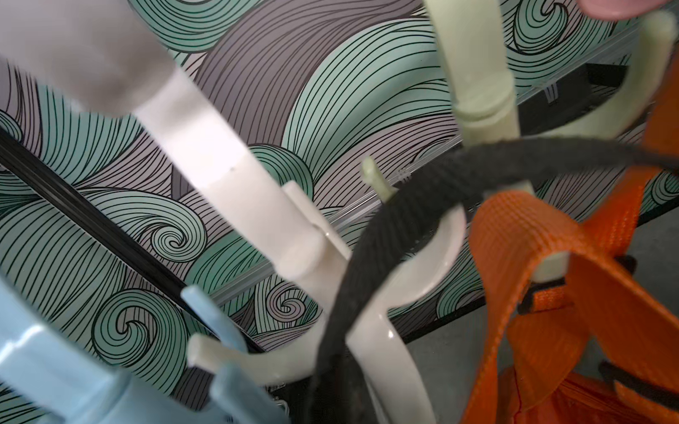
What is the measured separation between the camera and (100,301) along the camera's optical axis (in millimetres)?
518

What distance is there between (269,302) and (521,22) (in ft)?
2.432

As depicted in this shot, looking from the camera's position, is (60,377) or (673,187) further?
(673,187)

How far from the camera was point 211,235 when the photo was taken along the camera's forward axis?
2.016 ft

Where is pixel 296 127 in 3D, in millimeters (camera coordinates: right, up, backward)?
(-81, 149, -529)

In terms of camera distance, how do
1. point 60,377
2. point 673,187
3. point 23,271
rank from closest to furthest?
point 60,377, point 23,271, point 673,187

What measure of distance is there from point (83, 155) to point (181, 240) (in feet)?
0.724

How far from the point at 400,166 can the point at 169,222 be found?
1.602 ft

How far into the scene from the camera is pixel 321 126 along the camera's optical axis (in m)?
0.531

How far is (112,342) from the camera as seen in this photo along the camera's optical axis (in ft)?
1.646

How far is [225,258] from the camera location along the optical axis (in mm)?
644

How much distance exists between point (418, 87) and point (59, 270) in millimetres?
688

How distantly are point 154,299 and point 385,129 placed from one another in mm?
580

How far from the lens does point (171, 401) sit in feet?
0.236

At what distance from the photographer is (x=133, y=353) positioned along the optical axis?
523 mm

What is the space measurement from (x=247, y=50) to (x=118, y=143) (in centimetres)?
28.6

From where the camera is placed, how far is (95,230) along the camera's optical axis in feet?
1.828

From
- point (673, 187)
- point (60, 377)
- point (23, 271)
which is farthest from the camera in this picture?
point (673, 187)

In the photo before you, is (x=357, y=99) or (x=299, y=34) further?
(x=357, y=99)

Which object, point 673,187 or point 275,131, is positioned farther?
point 673,187

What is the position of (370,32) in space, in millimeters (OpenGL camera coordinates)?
(52, 281, -468)

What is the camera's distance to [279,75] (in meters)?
0.488

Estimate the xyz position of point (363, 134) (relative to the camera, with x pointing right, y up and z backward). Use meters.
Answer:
(0.047, 0.139, -0.544)
